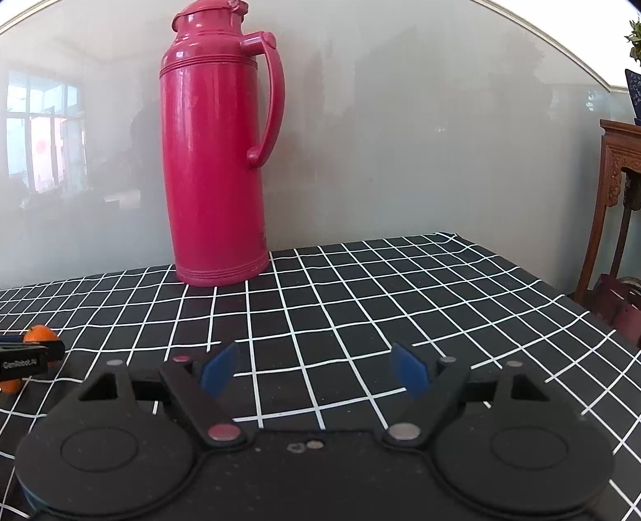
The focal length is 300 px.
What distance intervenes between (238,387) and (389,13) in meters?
0.595

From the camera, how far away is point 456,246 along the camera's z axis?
47.2 centimetres

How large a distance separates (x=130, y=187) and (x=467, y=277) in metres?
0.507

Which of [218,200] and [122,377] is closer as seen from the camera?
[122,377]

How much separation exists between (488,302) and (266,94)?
0.395 m

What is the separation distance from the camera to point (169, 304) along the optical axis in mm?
316

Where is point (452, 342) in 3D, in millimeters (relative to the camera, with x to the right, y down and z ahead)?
(118, 72, 248)

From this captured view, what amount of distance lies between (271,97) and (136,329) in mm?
286

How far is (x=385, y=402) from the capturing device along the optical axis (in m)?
0.190

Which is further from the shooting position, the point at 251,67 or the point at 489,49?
the point at 489,49

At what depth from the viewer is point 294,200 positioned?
477 mm

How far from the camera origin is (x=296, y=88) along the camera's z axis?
418mm

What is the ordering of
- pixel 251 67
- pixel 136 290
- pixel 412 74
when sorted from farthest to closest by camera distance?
pixel 412 74 > pixel 136 290 > pixel 251 67

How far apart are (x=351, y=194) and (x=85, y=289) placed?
0.443 m

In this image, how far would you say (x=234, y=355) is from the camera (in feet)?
0.393

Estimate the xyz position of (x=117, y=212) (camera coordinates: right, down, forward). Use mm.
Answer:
(-321, -79, 404)

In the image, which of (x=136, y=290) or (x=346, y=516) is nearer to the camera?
(x=346, y=516)

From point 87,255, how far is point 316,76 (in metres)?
0.477

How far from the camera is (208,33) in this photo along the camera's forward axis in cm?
27.0

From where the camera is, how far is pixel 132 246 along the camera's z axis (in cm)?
42.6

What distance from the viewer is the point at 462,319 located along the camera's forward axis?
0.282 meters

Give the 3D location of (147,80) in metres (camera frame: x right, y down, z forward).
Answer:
(-0.261, -0.278, 0.350)

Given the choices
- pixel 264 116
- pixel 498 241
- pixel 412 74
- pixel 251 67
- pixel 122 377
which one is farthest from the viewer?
pixel 498 241
